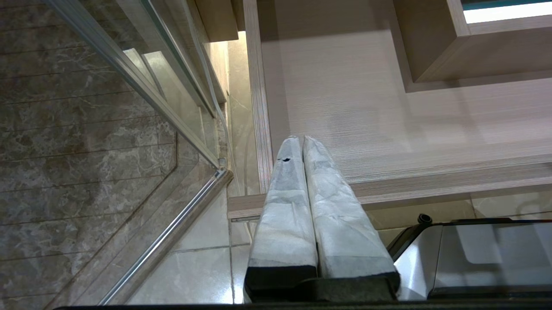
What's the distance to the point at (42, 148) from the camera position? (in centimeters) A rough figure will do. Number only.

67

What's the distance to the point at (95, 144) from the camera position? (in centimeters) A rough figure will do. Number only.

67

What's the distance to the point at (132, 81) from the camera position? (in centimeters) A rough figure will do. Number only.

27

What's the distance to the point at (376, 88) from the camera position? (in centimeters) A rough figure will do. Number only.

46

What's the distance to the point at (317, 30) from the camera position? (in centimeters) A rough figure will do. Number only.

49

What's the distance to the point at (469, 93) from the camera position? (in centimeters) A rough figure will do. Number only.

45

